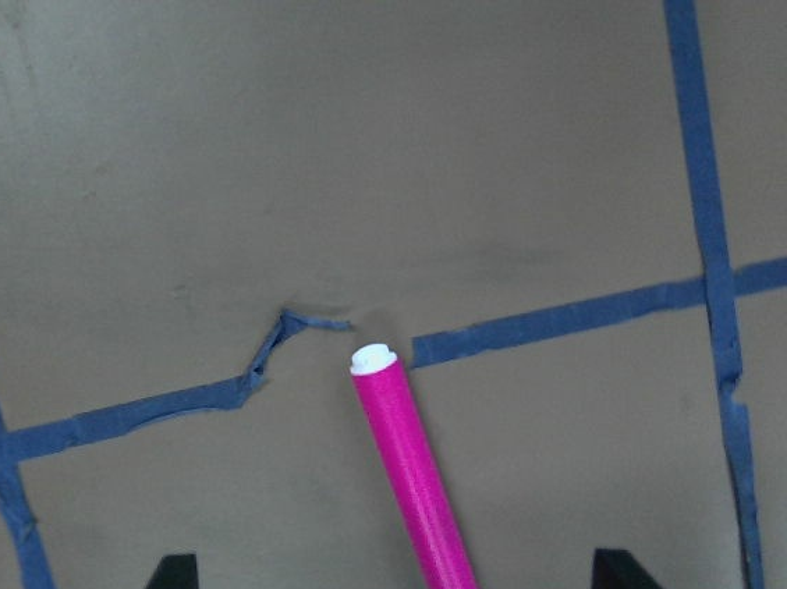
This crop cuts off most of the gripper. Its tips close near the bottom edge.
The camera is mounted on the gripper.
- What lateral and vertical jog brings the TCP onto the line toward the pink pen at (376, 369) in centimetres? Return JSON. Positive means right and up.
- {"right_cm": 0, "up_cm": 4}
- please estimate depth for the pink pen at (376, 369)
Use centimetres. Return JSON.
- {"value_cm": 20}
